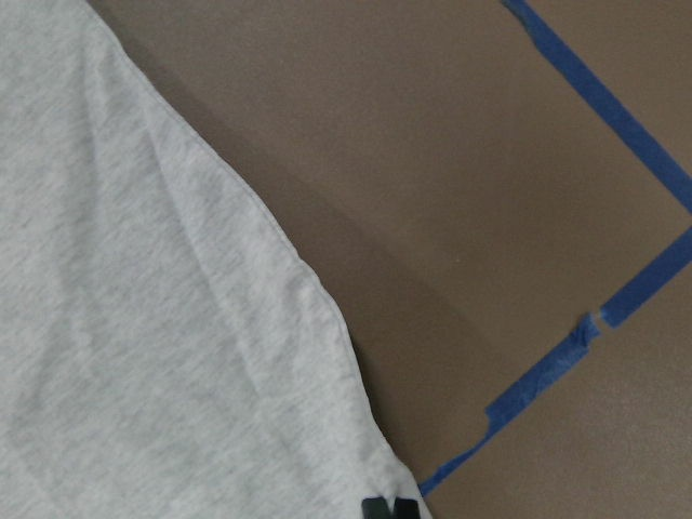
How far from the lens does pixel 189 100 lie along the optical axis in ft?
0.70

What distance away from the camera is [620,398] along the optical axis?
198 mm

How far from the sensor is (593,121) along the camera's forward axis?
0.675 ft

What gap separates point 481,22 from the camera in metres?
0.21

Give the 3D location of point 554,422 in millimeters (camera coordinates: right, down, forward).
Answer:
(82, 65, 198)

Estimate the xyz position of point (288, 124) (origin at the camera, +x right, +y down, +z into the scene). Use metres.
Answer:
(-0.025, -0.056, 0.211)

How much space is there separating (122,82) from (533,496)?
238mm

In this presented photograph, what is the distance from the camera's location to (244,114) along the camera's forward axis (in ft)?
0.70

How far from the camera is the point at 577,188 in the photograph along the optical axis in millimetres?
204

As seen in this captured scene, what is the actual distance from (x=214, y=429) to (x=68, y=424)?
6.0cm

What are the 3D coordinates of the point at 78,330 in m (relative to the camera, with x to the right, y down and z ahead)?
(-0.110, 0.030, 0.205)

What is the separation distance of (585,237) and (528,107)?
5.8 cm

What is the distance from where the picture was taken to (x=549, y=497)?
197 mm

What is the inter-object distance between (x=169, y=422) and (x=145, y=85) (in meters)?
0.14

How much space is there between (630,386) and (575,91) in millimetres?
122

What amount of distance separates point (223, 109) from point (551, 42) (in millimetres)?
141

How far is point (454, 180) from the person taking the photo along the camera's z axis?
0.678ft

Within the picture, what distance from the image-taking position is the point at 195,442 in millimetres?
200
